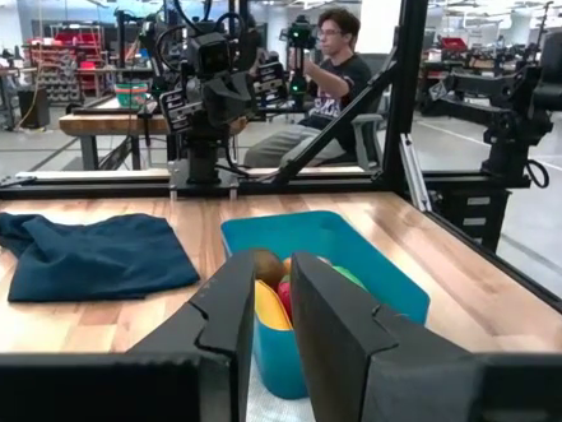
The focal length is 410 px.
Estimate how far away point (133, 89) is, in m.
2.100
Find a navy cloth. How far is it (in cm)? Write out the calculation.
Location: (115, 259)
Edges: (18, 257), (187, 257)
Span in the image = 187 - 18 = 169 px
Real span ≈ 19.7 cm
Depth = focal length × real span / span in the image = 410 × 19.7 / 169 = 47.8 cm
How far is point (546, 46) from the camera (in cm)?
72.2
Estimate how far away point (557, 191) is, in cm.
359.3
